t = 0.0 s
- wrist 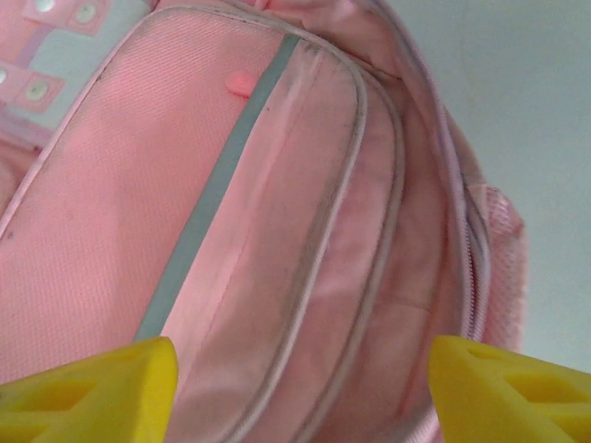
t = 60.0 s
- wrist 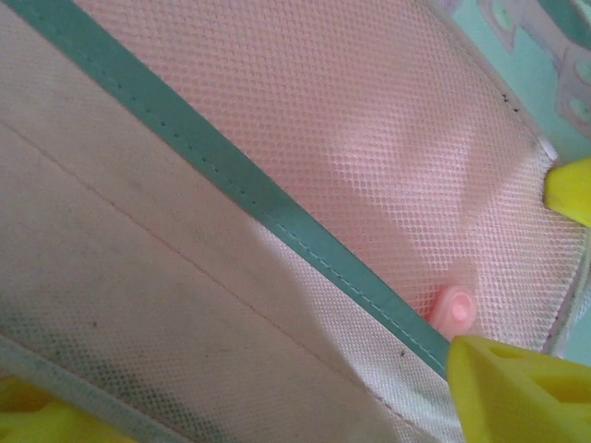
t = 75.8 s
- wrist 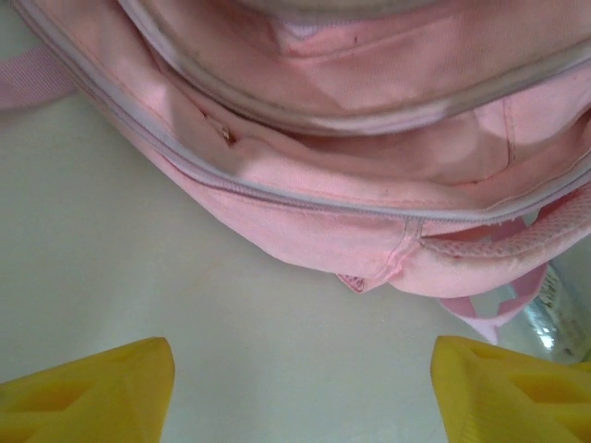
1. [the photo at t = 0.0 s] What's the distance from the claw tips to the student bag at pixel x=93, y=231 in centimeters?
12.8 cm
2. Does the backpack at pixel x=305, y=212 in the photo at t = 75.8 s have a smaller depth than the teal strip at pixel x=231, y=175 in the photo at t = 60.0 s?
No
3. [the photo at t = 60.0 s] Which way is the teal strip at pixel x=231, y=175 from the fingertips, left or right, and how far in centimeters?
1.8 cm left
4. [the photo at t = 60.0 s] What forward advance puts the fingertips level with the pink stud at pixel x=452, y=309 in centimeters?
2.5 cm
